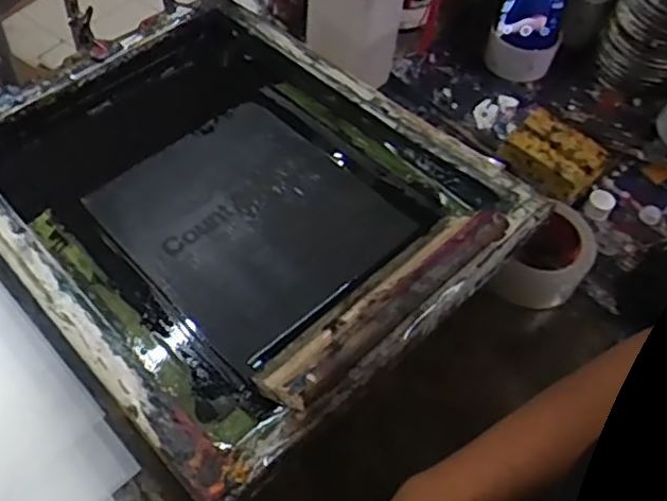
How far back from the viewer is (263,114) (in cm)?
73.5

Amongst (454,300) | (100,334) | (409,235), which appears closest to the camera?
(100,334)

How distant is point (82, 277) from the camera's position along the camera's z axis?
602mm

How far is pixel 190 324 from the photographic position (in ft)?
1.88

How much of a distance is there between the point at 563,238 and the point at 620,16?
0.30 meters

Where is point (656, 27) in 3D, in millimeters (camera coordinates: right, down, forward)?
(355, -247, 733)

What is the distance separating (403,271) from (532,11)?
40.9 cm

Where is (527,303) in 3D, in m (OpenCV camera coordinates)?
(0.189, 0.050, 0.661)

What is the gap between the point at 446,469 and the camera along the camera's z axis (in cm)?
47.6

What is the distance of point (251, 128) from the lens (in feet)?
2.37

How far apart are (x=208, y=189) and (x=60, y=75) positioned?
0.23m

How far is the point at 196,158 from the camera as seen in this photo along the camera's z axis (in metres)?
0.70

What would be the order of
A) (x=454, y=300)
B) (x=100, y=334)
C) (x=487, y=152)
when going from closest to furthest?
(x=100, y=334) < (x=454, y=300) < (x=487, y=152)

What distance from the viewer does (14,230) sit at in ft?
1.91

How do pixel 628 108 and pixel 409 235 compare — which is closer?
pixel 409 235

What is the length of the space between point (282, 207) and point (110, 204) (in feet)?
0.58

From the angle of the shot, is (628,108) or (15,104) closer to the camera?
(15,104)

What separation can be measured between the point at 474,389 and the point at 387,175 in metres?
0.26

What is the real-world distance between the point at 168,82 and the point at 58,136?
16.4 centimetres

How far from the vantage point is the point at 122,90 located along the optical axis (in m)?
0.76

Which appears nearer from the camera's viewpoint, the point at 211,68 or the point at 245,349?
the point at 245,349

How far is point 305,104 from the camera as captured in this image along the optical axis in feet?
2.45

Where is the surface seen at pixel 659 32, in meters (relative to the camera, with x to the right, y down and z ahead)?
(0.358, -0.242, 0.735)
